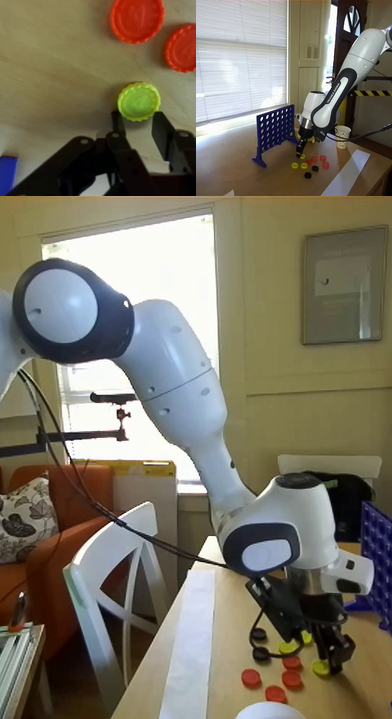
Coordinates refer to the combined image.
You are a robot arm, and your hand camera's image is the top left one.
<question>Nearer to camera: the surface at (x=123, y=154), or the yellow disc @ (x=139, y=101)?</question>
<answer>The surface at (x=123, y=154)</answer>
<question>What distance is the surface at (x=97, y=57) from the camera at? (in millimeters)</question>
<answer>144 mm</answer>
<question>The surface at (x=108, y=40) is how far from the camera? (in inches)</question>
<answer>5 in</answer>
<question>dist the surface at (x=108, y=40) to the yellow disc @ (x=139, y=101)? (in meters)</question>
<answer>0.05 m</answer>
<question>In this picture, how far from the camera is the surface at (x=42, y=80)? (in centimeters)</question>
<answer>15 cm</answer>
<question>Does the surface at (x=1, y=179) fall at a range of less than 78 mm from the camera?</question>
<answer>No</answer>
